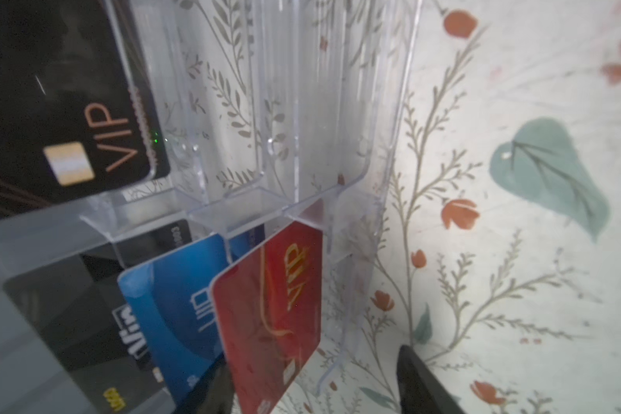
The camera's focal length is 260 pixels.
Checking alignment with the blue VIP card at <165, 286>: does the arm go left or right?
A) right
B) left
B) left
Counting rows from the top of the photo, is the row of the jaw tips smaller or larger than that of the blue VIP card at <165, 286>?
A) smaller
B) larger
B) larger
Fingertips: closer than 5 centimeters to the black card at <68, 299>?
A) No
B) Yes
A) No
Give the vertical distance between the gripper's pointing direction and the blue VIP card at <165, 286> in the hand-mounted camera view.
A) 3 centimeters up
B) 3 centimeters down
A) 3 centimeters up
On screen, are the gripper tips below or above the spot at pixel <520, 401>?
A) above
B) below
A) above
